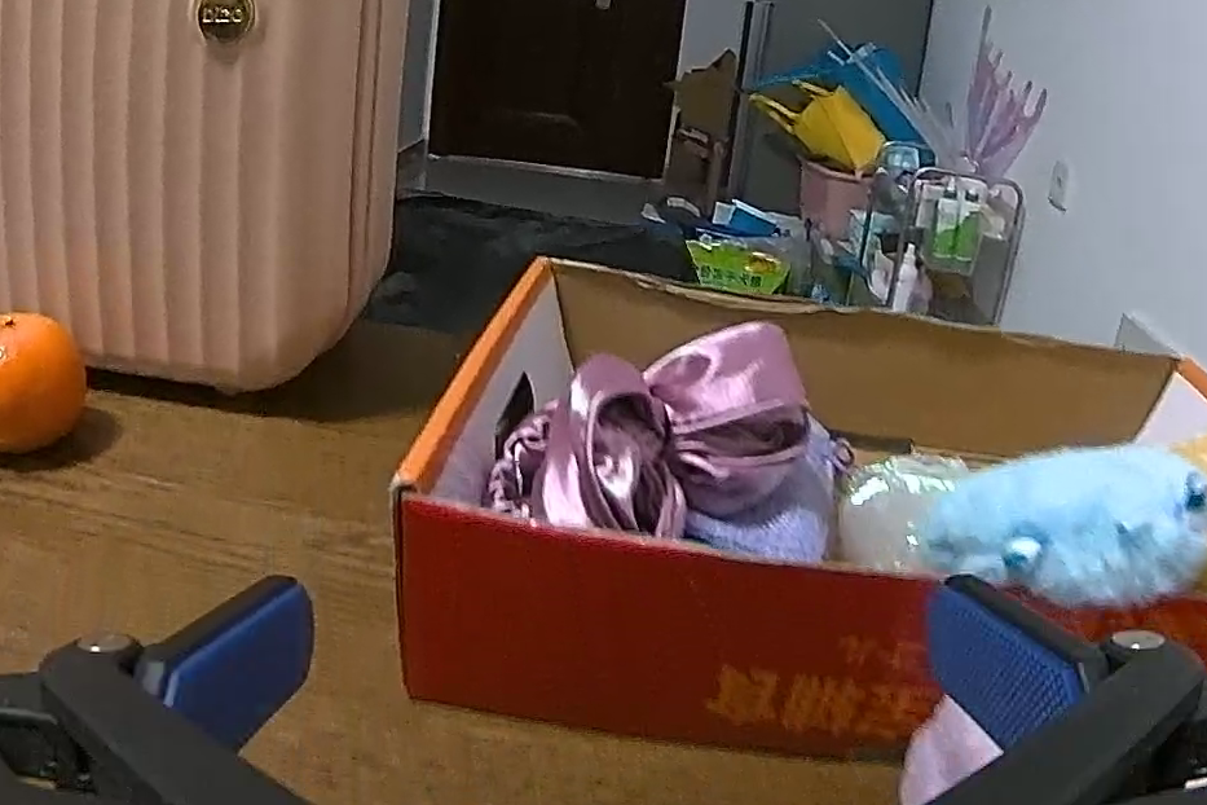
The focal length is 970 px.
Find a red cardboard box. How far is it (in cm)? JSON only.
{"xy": [516, 617], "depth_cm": 24.6}
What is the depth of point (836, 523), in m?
0.332
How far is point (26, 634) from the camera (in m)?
0.255
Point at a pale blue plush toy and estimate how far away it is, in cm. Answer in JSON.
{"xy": [1092, 524], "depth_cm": 21.6}
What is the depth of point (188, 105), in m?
0.362
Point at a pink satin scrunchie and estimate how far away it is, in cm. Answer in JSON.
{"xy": [710, 425], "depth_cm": 31.1}
